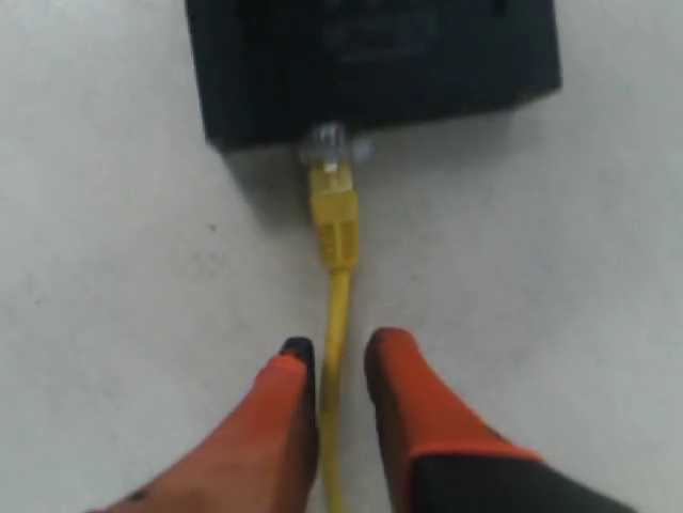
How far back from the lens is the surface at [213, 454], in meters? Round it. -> 0.07 meters
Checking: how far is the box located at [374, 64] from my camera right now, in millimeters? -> 121 millimeters
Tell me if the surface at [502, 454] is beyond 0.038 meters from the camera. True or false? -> true
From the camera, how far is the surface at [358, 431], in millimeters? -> 148 millimeters
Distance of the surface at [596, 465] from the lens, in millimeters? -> 156 millimeters
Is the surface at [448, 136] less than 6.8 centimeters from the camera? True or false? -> false
